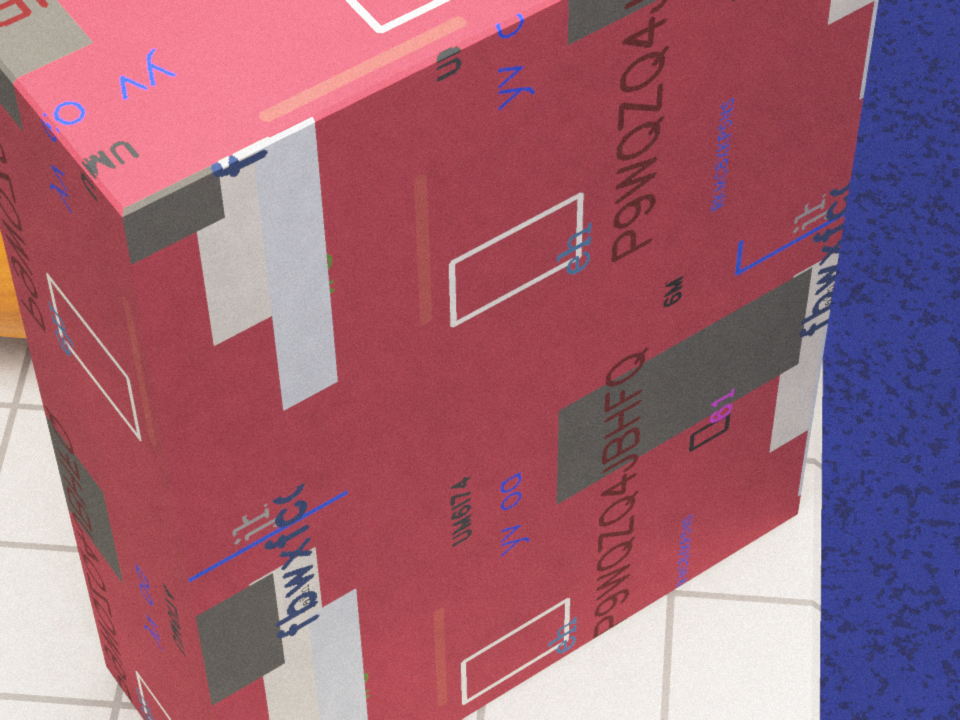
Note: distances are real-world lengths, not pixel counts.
### how far point (582, 240) from point (342, 525)
7.0 cm

### Give the depth of point (91, 411) relative to the camera.
44.4 cm

### How far off is point (305, 113) from whoever took this picture?
37.8 cm

### Quick sanity check: point (473, 674) more than 90 cm out from the camera? Yes or no?
No

### How far apart, point to point, are point (91, 411) and point (385, 314)?
6.0 cm

### What's the depth of point (385, 314) in this frame?
42.3 cm

